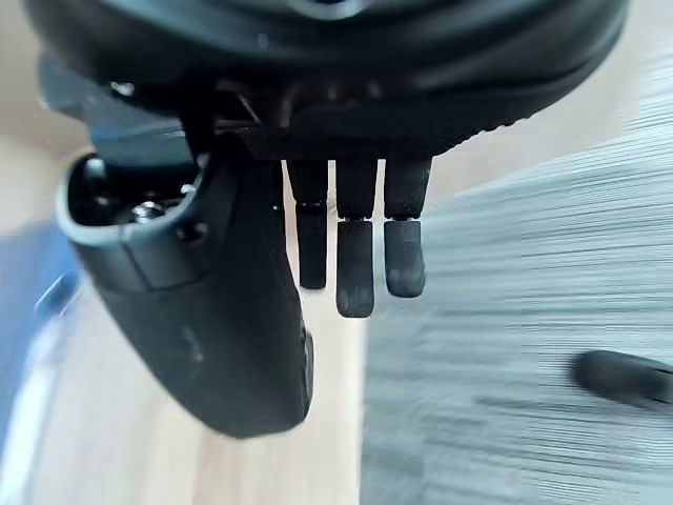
Estimate depth: the spot at <427, 294>.
61.1 centimetres.
How much distance separates the camera from the spot at <357, 383>?
60.6 centimetres.
How much distance separates the camera from the spot at <488, 324>?
54.7 centimetres.
Give the depth of the spot at <363, 206> relative to the camera.
13.2 centimetres.
Determine whether the spot at <618, 435> is positioned at a distance of less than 27 centimetres from the camera.
No.
